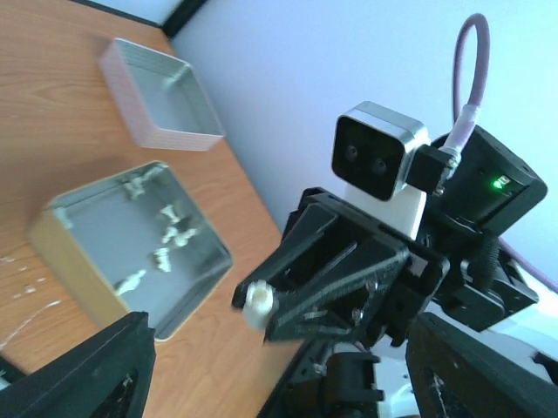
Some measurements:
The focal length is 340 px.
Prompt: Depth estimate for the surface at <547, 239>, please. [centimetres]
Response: 60.2 centimetres.

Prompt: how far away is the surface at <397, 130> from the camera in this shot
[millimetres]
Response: 166 millimetres.

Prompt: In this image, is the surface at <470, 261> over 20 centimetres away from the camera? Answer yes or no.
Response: Yes.

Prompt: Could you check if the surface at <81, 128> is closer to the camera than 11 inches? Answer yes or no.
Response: No.

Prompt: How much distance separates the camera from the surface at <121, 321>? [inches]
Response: 3.2 inches.

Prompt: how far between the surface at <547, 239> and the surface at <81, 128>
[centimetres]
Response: 77.9 centimetres.

